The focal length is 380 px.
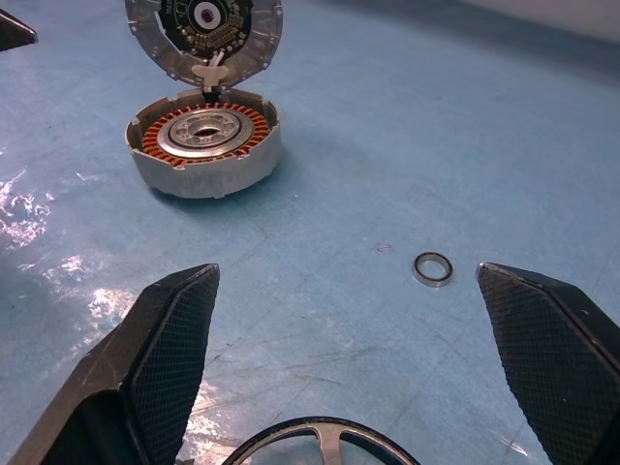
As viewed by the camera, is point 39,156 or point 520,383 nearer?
point 520,383

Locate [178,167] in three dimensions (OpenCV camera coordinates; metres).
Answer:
(-0.075, -0.039, 0.225)

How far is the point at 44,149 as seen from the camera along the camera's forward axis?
297 millimetres

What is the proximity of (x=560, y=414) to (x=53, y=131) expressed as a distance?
0.375m

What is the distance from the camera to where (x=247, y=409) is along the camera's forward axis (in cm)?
16.2

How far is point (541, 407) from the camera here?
3.04 inches

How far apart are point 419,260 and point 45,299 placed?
0.674 feet

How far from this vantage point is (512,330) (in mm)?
88

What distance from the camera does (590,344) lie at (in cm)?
6.5

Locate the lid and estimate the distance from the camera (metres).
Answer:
(202, 34), 0.224 metres

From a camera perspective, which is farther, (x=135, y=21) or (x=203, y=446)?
(x=135, y=21)

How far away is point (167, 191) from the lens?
240 mm

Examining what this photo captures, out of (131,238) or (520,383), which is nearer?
(520,383)

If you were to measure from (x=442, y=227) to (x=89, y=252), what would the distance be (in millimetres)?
212

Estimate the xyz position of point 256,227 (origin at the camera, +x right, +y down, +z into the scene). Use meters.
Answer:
(-0.030, -0.004, 0.234)

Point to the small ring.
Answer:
(432, 269)

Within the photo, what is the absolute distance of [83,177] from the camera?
27.0 cm

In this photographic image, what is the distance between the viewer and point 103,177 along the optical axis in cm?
26.9

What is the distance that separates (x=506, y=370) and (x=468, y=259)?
13.4 cm
